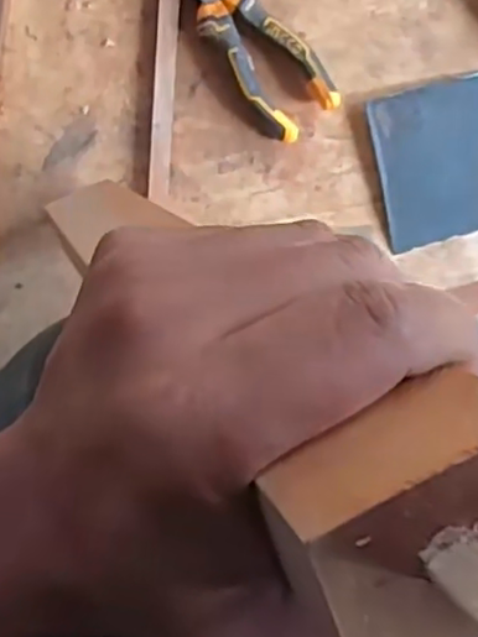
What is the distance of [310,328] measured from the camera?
0.147 metres

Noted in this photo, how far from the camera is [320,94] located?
532mm

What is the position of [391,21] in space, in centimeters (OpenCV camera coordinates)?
(10.7, -20.9, 54.9)

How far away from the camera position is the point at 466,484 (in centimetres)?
13.3

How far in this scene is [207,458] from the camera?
142mm

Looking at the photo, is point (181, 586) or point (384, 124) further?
point (384, 124)

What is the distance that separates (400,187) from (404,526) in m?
0.452

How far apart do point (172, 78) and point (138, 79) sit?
0.94 inches

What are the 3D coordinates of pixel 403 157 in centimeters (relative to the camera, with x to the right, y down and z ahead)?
(11.4, -11.2, 55.3)

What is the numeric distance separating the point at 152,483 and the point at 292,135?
0.420 m

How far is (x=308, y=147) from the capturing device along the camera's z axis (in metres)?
0.551

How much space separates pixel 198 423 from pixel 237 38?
42.5cm

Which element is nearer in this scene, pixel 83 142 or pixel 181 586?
pixel 181 586

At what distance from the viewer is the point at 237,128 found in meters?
0.543

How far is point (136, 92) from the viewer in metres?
0.524

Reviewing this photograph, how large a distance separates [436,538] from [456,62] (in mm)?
497

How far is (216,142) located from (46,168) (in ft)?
0.386

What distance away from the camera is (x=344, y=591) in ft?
0.428

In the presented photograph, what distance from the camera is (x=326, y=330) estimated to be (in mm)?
146

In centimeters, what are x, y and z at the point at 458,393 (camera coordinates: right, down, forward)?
(3.9, 1.3, 14.9)
